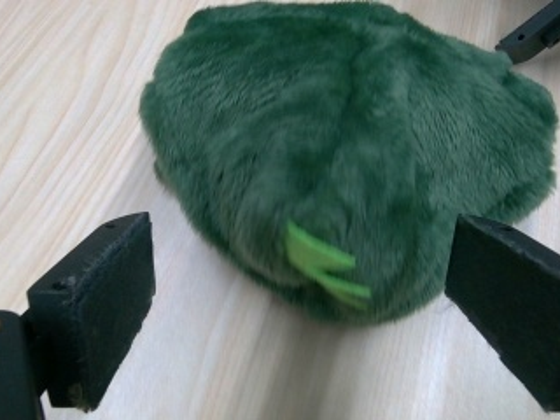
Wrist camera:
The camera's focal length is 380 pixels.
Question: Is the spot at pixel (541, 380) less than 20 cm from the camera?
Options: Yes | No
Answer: Yes

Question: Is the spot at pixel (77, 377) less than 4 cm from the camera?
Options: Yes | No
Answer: No

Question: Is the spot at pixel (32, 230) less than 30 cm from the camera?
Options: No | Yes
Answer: Yes

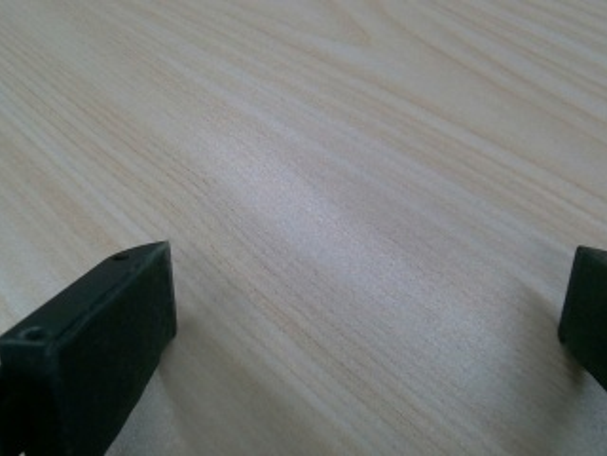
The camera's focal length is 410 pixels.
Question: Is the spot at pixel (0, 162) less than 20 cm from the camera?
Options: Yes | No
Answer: Yes

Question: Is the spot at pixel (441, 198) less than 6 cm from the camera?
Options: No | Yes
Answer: No

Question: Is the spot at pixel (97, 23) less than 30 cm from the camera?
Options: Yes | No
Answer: Yes

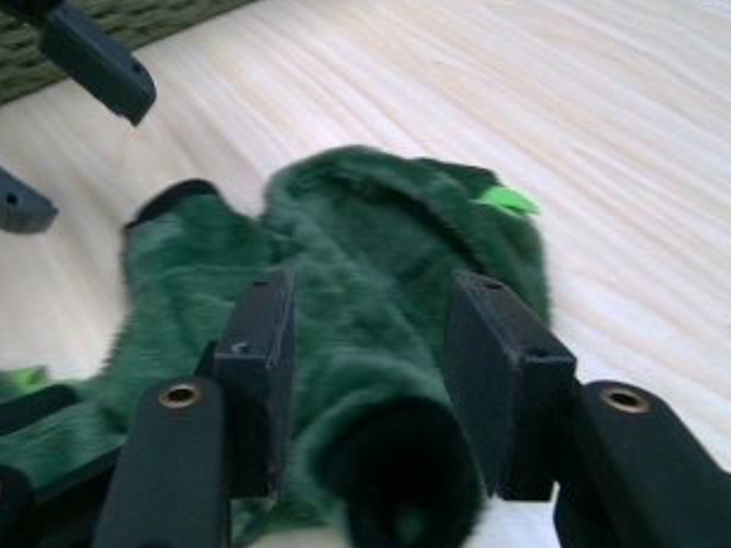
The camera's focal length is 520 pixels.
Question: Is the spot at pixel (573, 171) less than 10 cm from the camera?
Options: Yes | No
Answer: No

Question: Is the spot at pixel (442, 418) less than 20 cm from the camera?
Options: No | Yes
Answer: Yes

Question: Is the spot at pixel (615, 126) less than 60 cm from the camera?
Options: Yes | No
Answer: Yes

